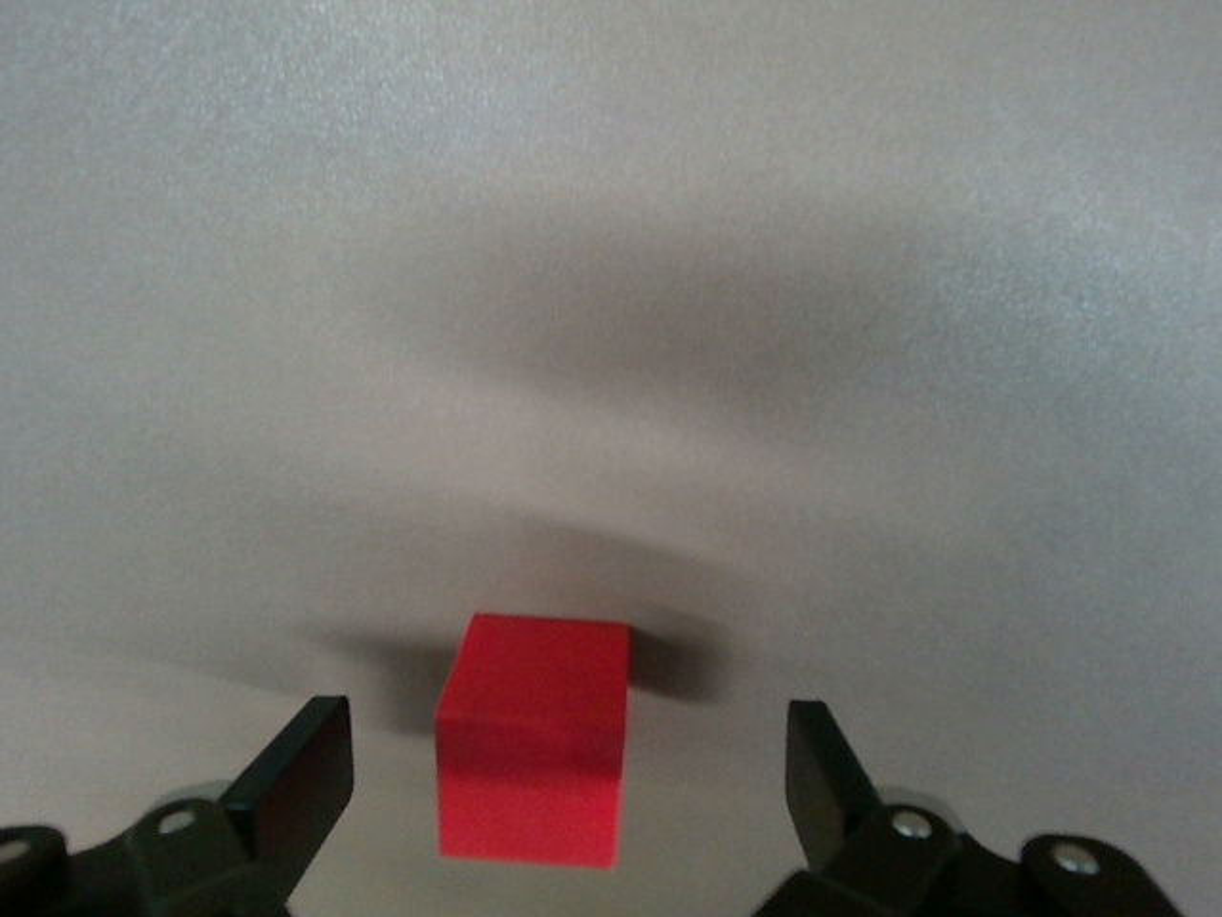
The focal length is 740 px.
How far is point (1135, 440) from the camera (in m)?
0.137
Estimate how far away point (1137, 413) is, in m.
0.135
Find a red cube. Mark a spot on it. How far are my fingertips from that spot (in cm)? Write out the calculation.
Where the fingertips would meet: at (570, 746), depth ≈ 16.4 cm
Red cube: at (531, 711), depth ≈ 13.0 cm
Forward = object depth − fingertip depth = 13.0 − 16.4 = -3.4 cm
Right of the fingertips ≈ -0.5 cm
Down from the fingertips ≈ -1.9 cm
Total distance = √(forward² + right² + down²) = √((-3.4)² + (-0.5)² + (-1.9)²) = 3.9 cm
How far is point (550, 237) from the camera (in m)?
0.128
